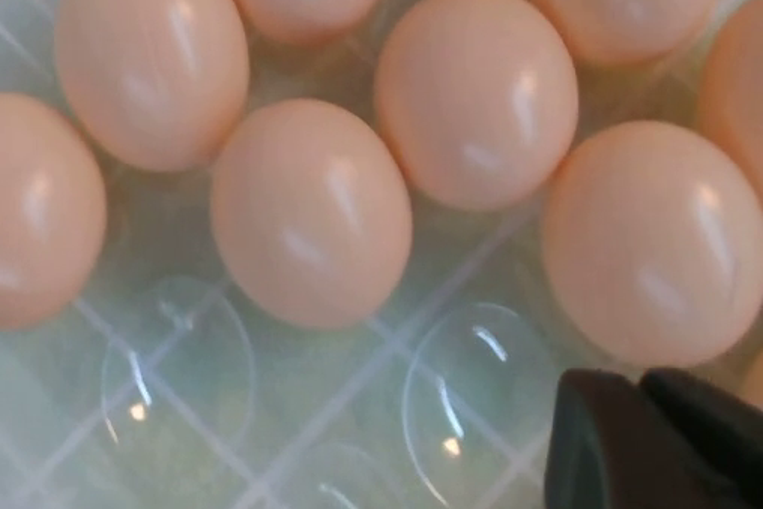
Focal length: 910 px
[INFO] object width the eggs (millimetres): 41
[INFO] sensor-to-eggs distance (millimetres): 178
